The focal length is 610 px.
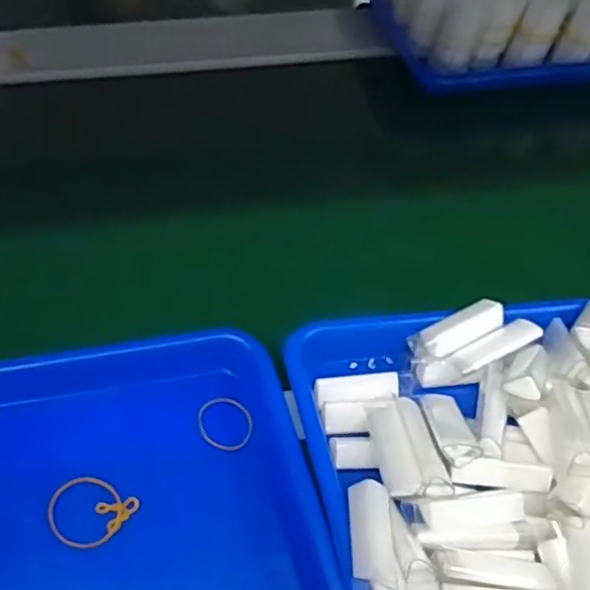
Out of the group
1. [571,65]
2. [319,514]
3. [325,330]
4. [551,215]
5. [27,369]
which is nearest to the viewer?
[319,514]

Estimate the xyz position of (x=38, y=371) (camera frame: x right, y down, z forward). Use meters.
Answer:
(-0.174, 0.050, 0.394)

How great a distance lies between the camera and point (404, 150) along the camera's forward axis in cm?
80.9

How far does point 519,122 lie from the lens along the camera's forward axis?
799 millimetres

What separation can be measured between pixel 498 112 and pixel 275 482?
0.565 metres

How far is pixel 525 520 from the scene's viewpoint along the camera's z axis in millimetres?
368

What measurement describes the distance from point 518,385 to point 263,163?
0.469m

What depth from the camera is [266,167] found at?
789mm

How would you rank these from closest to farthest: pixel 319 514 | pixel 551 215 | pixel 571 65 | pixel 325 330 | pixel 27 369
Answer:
pixel 319 514
pixel 27 369
pixel 325 330
pixel 571 65
pixel 551 215

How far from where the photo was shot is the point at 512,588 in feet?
1.128

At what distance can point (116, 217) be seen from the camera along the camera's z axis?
27.97 inches

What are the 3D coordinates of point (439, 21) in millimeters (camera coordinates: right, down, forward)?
(124, -244, 697)

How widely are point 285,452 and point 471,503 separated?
0.111 metres

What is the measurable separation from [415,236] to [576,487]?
504 mm

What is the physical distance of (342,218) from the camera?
2.693ft

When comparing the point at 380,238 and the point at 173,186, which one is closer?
the point at 173,186

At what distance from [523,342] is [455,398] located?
0.195ft

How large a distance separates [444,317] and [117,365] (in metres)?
0.227

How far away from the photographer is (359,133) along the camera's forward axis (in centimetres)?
80.4

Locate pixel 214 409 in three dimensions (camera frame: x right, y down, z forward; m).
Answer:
(-0.055, 0.078, 0.408)

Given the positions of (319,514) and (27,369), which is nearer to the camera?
(319,514)

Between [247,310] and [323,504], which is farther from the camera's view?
[247,310]

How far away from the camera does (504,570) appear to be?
13.74 inches
